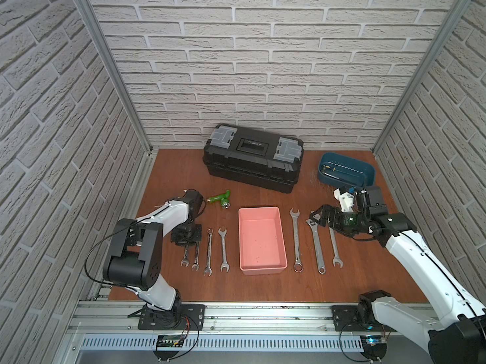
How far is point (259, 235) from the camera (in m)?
0.927
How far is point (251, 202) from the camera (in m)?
1.028
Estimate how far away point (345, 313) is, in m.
0.761
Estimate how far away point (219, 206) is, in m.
1.005
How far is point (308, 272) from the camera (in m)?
0.848
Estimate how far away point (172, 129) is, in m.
1.177
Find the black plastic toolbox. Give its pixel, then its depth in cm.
(233, 154), 97.2 cm
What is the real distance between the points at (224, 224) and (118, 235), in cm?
52.4
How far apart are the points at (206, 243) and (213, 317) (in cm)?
24.8
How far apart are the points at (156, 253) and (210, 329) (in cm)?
41.4
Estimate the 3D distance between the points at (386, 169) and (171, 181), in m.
1.046
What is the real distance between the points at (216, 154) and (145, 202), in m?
0.374
